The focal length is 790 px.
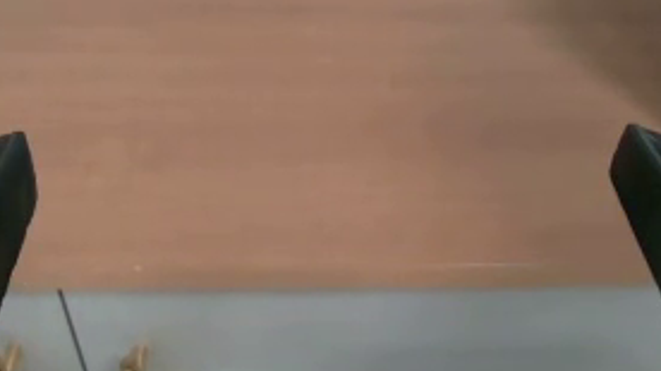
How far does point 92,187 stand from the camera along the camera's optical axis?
1.473 ft

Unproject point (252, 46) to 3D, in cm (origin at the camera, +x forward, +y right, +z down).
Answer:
(56.5, -5.8, -10.1)

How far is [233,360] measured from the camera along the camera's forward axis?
47.9 cm

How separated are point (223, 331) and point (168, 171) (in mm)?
101

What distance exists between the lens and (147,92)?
1.702 ft

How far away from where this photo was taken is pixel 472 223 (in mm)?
446

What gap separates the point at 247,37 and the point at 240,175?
151 millimetres

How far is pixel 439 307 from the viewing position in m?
0.441

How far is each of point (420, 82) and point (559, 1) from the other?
16.9 cm

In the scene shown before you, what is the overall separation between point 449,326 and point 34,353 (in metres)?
0.248

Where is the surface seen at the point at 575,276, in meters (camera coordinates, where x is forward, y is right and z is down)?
(0.427, 0.130, 0.049)

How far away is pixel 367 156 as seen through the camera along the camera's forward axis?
482 mm

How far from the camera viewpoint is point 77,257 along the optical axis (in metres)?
0.408

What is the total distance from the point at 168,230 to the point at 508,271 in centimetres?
18.6

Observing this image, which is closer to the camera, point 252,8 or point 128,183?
point 128,183

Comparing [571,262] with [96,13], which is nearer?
[571,262]

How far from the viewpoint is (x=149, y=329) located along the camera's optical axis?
44.6 cm

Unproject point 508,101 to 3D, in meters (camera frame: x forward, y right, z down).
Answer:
(0.531, 0.118, -0.056)

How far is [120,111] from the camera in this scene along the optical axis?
19.76 inches

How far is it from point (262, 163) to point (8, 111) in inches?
6.95

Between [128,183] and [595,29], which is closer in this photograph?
[128,183]
